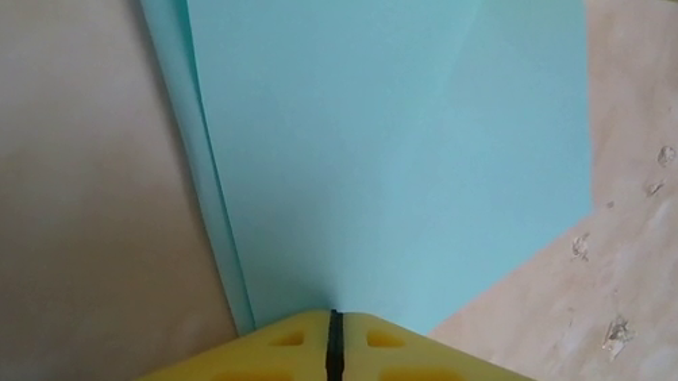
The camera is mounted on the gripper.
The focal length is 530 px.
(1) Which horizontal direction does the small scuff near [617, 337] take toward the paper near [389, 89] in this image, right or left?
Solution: Left.
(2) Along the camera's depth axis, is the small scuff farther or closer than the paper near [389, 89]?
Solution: Farther.
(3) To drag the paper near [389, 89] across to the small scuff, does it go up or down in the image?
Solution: Down.
